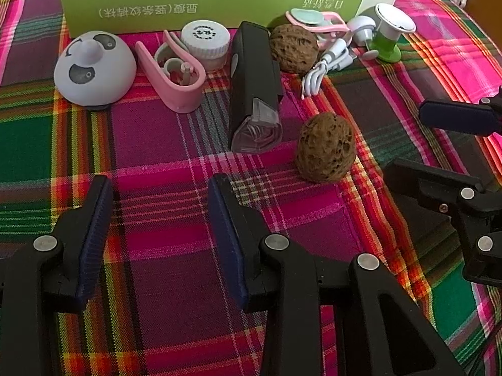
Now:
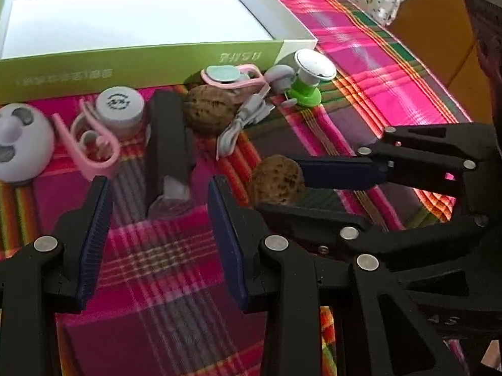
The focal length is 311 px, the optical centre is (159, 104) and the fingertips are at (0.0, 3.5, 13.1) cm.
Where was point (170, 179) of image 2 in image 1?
[259, 102]
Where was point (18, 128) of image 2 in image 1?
[100, 51]
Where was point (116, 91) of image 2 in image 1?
[202, 24]
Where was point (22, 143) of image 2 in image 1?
[103, 66]
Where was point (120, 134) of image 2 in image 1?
[205, 64]
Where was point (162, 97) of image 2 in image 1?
[250, 28]
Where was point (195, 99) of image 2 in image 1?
[281, 35]
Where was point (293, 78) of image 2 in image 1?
[374, 31]
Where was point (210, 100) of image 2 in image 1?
[296, 37]
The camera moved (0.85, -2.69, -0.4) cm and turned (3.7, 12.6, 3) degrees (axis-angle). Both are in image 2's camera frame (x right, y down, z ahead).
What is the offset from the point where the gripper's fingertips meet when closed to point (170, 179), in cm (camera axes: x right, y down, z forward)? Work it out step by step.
In image 1: (259, 102)
Lens distortion: small
With the camera's turn undone = (259, 102) rotated by (-3.7, -12.6, -3) degrees = (188, 119)
Disparity in y = 119 - 179 = -60 px
Pixels from centre = 119 - 104 = 15 px
Depth = (focal length * move down - pixels from centre * move ahead) / disparity = (311 * (-2.69) - 15 * (-0.4)) / (-60) = (-836.59 - (-6)) / (-60) = -830.59 / (-60) = 13.8 cm
Right of the camera = (x - centre x) * depth / focal length = (170 - 159) * 13.8 / 311 = 0.5 cm
Down from the camera = (y - centre y) * depth / focal length = (179 - 104) * 13.8 / 311 = 3.3 cm
Offset = (right, down, depth) - fingertips = (0.5, 3.3, 13.8) - (0.0, 3.5, 13.1) = (0.5, -0.2, 0.7) cm
Between the fingers? maybe
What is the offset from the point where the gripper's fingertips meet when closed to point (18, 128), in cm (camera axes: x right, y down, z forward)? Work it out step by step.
In image 1: (100, 51)
Lens distortion: large, but it mostly cancels out here
With the camera's turn undone = (100, 51) rotated by (-3.7, -12.6, -3) degrees = (23, 74)
Disparity in y = 74 - 128 = -54 px
Pixels from centre = 74 - 104 = -30 px
Depth = (focal length * move down - pixels from centre * move ahead) / disparity = (311 * (-2.69) - (-30) * (-0.4)) / (-54) = (-836.59 - 12) / (-54) = -848.59 / (-54) = 15.7 cm
Right of the camera: about -7.7 cm
Down from the camera: about 1.3 cm
Offset = (right, down, depth) - fingertips = (-7.7, 1.3, 15.7) - (0.0, 3.5, 13.1) = (-7.7, -2.2, 2.6) cm
Between the fingers? no
